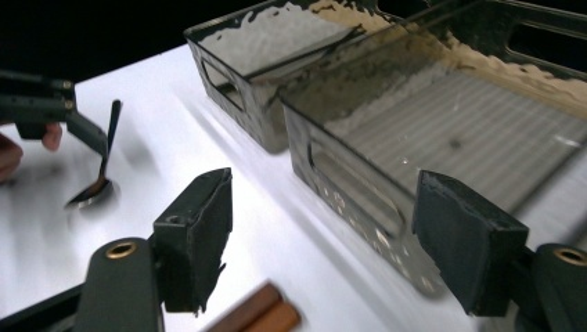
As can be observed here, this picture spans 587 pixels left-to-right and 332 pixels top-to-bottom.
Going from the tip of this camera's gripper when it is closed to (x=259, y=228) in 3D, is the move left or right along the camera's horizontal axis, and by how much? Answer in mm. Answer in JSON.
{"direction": "left", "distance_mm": 35}

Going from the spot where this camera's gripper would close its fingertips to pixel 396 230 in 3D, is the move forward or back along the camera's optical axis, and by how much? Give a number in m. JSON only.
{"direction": "forward", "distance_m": 0.059}

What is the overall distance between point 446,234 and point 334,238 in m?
0.14

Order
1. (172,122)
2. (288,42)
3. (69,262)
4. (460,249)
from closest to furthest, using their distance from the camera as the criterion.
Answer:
(460,249) → (69,262) → (172,122) → (288,42)

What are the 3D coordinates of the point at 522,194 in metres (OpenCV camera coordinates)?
(0.172, 0.021, 0.224)

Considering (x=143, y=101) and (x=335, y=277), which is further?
(x=143, y=101)

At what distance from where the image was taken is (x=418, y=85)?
1.056 feet

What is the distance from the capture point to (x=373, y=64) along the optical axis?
0.26 meters

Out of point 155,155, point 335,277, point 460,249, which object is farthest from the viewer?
point 155,155

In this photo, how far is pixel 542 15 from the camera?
0.899ft

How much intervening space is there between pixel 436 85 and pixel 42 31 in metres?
0.57

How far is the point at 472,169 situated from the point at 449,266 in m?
0.20

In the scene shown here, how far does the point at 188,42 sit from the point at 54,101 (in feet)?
0.43

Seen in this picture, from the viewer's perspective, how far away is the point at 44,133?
243mm

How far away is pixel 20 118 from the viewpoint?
0.23 metres

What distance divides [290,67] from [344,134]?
0.475ft

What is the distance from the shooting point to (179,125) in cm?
33.5

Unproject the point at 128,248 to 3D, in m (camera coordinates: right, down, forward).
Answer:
(-0.036, 0.018, 0.065)

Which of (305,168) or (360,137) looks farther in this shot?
(360,137)

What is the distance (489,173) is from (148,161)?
0.31m

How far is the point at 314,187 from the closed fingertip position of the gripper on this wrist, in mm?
128

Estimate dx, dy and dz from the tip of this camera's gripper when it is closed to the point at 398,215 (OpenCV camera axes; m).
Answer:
(0.047, 0.020, 0.048)

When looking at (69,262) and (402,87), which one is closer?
(69,262)

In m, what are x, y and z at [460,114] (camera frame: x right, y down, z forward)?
(0.164, -0.051, 0.294)

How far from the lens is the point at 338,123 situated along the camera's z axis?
0.911ft

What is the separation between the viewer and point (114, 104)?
37.2 cm

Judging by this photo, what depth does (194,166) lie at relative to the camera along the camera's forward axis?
28.7cm
